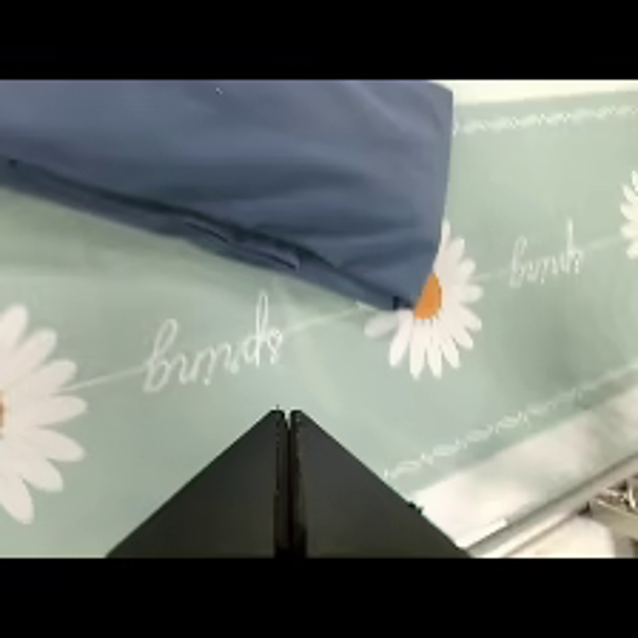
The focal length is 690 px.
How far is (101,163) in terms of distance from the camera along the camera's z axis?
0.392 metres

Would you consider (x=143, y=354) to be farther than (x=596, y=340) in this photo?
No

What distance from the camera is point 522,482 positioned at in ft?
1.779

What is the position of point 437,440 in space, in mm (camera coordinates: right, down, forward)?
(102, 81, 500)

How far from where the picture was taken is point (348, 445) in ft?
1.506

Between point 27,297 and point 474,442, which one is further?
point 474,442

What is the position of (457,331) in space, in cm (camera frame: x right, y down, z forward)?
(12.2, 0.1, 52.1)

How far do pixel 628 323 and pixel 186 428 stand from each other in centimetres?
44.2

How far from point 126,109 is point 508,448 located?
0.373 metres

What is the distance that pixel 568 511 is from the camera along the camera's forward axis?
0.559 meters

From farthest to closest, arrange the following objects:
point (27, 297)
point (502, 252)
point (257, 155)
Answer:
1. point (502, 252)
2. point (257, 155)
3. point (27, 297)

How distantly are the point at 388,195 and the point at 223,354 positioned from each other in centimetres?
17.9

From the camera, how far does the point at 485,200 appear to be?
1.810ft

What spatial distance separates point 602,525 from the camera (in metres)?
0.582

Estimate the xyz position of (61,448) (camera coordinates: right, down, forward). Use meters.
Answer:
(-0.126, 0.063, 0.365)

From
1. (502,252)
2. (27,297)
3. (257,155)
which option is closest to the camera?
(27,297)

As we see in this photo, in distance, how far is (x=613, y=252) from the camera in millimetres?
632

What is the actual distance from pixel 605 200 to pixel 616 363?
150 mm

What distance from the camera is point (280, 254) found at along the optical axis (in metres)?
0.447

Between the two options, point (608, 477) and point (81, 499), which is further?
point (608, 477)

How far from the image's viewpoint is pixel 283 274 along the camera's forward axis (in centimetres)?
44.7

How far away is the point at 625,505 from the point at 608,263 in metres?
0.215

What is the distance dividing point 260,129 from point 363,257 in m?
0.111
